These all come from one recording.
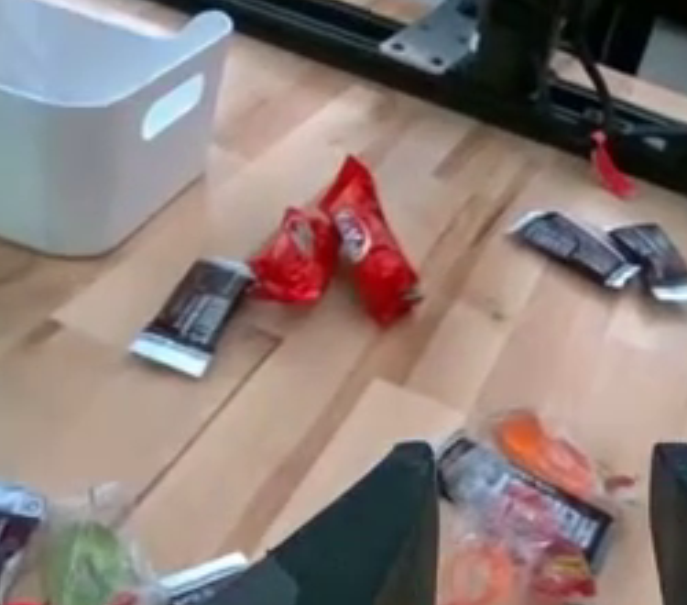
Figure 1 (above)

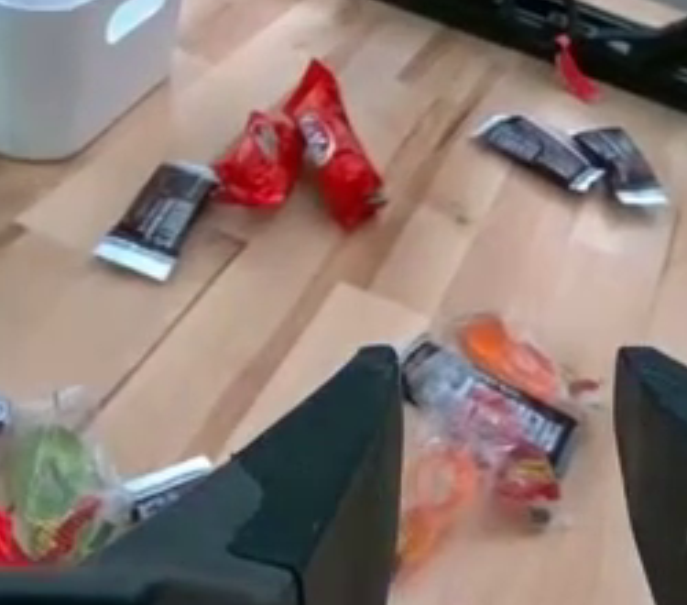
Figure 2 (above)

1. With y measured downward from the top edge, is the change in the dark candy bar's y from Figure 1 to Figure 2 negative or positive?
Negative
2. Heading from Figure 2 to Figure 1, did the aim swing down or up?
Up
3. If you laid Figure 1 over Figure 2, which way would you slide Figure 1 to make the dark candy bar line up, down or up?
Up
